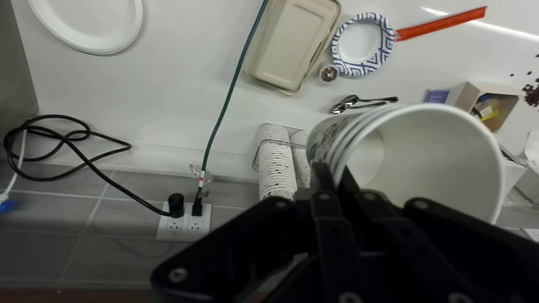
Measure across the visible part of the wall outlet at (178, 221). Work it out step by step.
True size ≈ 11.6 cm
Opposite edges: (159, 221), (210, 223)
Size in pixels = sqrt((210 - 159)^2 + (223 - 221)^2) = 51 px
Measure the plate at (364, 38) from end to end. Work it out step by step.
True size ≈ 15.4 cm
Opposite edges: (333, 62), (390, 27)
Size in pixels = sqrt((390 - 333)^2 + (62 - 27)^2) = 67 px
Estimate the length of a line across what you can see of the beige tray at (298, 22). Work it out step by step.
True size ≈ 15.3 cm
Opposite edges: (259, 24), (321, 52)
Size in pixels = sqrt((321 - 259)^2 + (52 - 24)^2) = 68 px
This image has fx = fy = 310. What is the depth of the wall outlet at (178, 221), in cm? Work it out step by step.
Depth = focal length * true size / size in pixels = 310 * 11.6 / 51 = 70.5 cm
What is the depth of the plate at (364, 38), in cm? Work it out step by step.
Depth = focal length * true size / size in pixels = 310 * 15.4 / 67 = 71.3 cm
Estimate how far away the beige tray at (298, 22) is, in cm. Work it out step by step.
Depth = focal length * true size / size in pixels = 310 * 15.3 / 68 = 69.8 cm
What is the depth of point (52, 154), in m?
0.77
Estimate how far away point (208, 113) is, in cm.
86.1
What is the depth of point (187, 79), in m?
0.79
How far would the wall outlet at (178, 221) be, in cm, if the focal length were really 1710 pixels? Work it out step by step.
Depth = focal length * true size / size in pixels = 1710 * 11.6 / 51 = 388.9 cm
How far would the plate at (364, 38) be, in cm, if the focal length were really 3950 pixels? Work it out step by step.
Depth = focal length * true size / size in pixels = 3950 * 15.4 / 67 = 907.9 cm
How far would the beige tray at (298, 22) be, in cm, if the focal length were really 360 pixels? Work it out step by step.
Depth = focal length * true size / size in pixels = 360 * 15.3 / 68 = 81.0 cm
